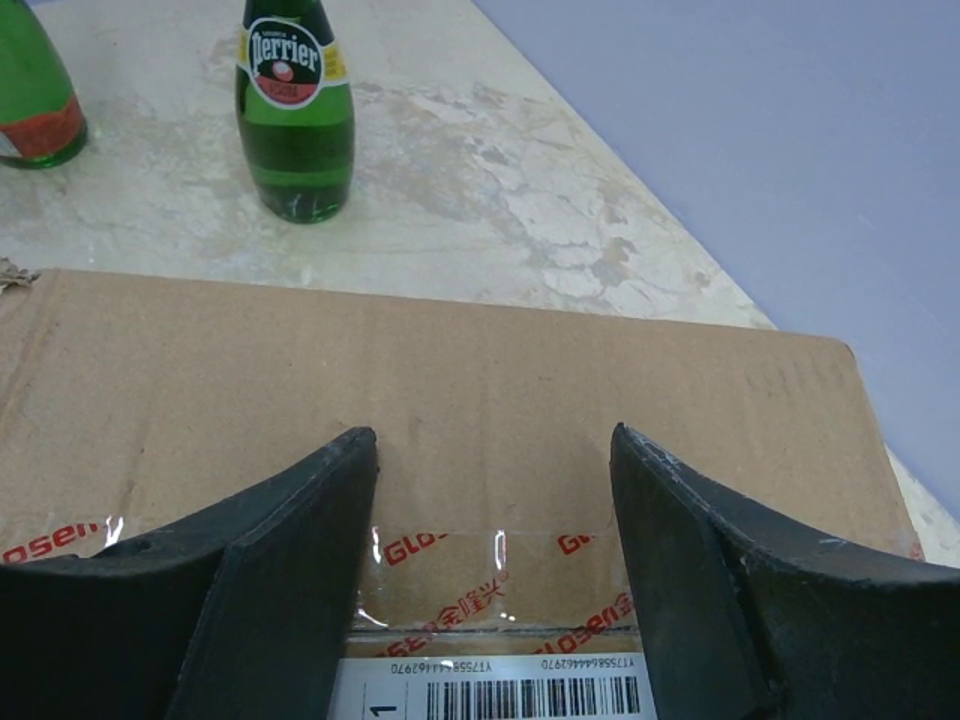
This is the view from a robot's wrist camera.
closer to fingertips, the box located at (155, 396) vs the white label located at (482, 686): white label
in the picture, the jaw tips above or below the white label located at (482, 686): above
